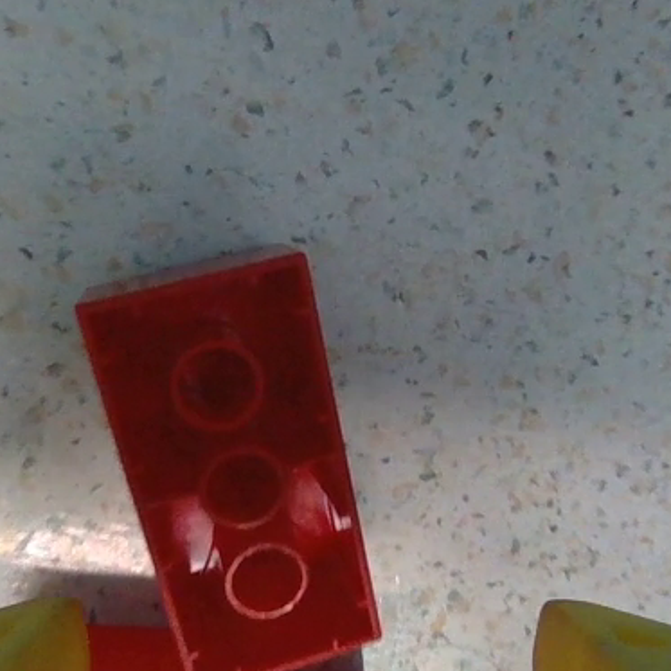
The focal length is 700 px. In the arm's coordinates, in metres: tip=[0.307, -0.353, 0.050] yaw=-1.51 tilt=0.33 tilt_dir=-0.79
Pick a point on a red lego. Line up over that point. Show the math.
Red lego: pixel (209, 353)
Going straight down, the gripper lands at: (283, 578)
Error right in the image ~ -0.010 m
Error up in the image ~ 0.036 m
Image right, in the arm's axes = (cos(yaw), sin(yaw)) = (cos(-1.51), sin(-1.51)) = (0.061, -0.998)
Image up, in the arm's axes = (-sin(yaw), cos(yaw)) = (0.998, 0.061)
Move = error right * image right + error up * image up = -0.010 * (0.061, -0.998) + 0.036 * (0.998, 0.061) = (0.035, 0.012) m
Target = tip + move = (0.307, -0.353) + (0.035, 0.012) = (0.342, -0.341) m
Length of the move = sqrt(0.035**2 + 0.012**2) = 0.037 m
Lined up before the move (within 0.02 m)? 0.037 >= 0.02, so no
